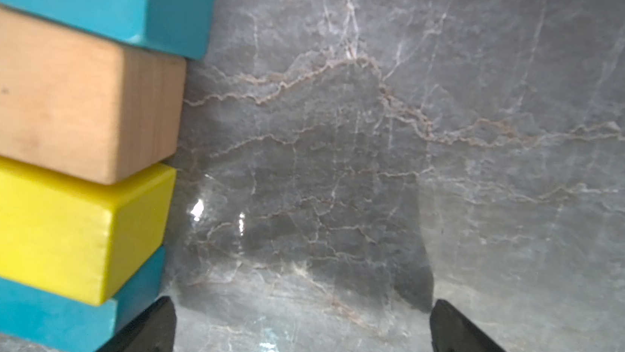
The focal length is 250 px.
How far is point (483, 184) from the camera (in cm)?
8.7
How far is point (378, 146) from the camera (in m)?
0.08
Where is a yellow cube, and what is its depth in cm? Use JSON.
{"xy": [61, 233], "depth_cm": 6.0}
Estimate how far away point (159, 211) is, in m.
0.08
